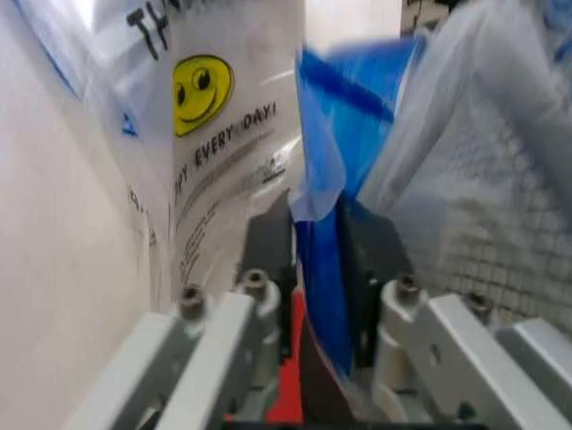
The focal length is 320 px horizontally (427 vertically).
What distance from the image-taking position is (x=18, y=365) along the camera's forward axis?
0.323 metres

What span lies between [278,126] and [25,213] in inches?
11.72

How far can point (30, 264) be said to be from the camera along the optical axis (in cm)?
30.6

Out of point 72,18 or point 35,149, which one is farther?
point 35,149

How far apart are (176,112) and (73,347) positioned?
22.8cm

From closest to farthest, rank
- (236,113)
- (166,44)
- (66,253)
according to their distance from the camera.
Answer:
(166,44) → (66,253) → (236,113)

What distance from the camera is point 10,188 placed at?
0.280 meters

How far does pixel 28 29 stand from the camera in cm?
26.1

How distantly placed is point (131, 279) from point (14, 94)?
7.21 inches

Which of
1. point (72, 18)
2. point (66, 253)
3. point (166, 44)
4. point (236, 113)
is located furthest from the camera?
point (236, 113)

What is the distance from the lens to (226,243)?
455 millimetres

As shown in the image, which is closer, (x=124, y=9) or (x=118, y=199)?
(x=124, y=9)

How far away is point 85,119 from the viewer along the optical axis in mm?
306

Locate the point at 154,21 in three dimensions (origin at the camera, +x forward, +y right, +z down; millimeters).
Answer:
(251, -104, -114)

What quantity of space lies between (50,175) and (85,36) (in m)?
0.143

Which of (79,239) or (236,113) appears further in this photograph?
(236,113)

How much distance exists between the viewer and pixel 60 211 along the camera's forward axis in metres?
0.311

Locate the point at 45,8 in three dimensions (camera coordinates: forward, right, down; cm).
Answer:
(19.6, -14.7, -9.5)

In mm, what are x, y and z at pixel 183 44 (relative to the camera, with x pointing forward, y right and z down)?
(350, -112, -140)

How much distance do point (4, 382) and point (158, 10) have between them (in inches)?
12.19

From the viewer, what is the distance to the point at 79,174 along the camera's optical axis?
1.035 feet

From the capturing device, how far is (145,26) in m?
0.242

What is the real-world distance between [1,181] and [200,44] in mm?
211
